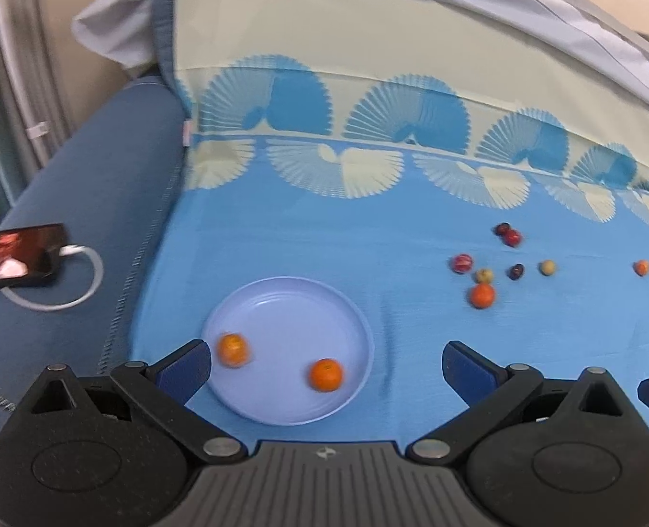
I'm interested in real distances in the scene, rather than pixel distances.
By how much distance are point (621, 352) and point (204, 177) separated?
83.1 cm

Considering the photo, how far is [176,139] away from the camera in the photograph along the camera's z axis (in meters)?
0.595

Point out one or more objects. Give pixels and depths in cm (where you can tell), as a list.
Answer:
- backrest [363,96]: 65.2 cm
- pale blue plate [292,301]: 46.8 cm
- phone [9,256]
- lone small orange [641,267]

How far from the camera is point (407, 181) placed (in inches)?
26.59

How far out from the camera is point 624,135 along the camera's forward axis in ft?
2.192

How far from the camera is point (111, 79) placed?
0.762 metres

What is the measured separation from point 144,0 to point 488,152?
82.0 centimetres

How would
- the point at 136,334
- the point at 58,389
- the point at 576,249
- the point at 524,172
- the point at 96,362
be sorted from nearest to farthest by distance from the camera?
1. the point at 58,389
2. the point at 96,362
3. the point at 136,334
4. the point at 576,249
5. the point at 524,172

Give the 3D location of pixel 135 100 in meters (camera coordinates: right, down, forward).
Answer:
(-0.358, -0.305, 0.552)

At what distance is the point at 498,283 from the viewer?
52.3cm

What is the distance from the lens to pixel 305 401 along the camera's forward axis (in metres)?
0.383

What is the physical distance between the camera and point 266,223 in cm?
58.2

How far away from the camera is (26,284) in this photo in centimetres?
26.3

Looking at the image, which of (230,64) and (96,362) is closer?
(96,362)

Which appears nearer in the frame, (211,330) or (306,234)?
(211,330)

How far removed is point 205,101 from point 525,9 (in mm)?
695

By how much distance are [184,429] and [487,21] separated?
0.797 m

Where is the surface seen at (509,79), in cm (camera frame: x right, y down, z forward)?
(40.3, -39.9, 62.0)
